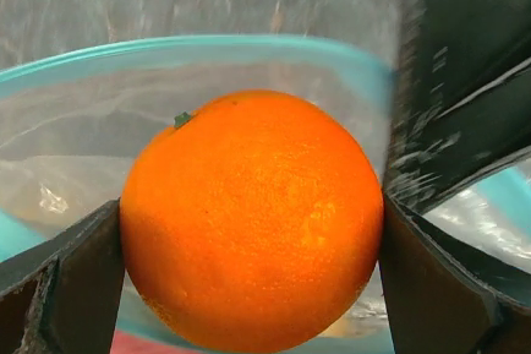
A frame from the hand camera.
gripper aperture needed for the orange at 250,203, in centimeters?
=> 7.0
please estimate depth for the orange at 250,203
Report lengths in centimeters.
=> 11.4
